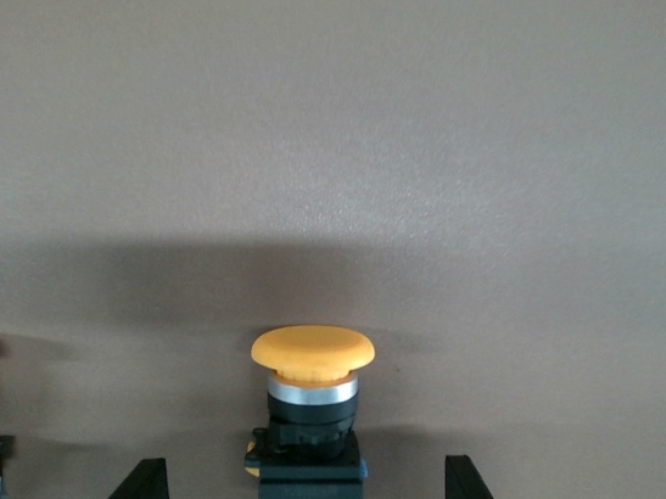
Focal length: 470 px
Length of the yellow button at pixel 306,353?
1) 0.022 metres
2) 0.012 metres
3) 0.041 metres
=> 3) 0.041 metres
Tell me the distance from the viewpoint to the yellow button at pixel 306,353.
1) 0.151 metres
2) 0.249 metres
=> 1) 0.151 metres
